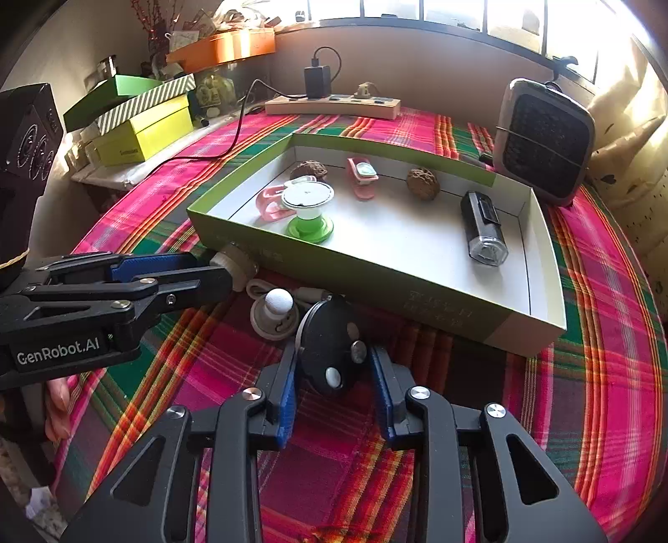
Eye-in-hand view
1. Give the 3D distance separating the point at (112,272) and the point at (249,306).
Approx. 0.089 m.
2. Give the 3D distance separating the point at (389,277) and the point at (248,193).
Approx. 0.153 m.
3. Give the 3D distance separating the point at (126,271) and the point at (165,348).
Approx. 0.053 m.
